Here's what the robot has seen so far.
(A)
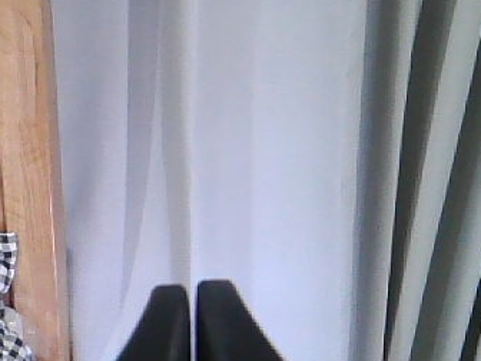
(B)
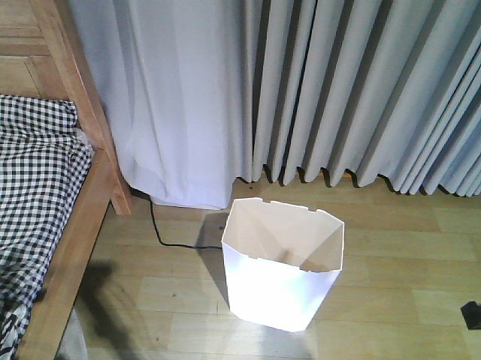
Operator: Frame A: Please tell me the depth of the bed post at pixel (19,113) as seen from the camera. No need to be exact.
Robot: 31 inches
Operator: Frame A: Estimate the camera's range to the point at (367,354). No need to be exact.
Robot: 47 inches
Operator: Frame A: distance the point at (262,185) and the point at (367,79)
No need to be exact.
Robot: 8 inches
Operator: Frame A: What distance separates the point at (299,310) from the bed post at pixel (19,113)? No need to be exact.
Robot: 19 inches
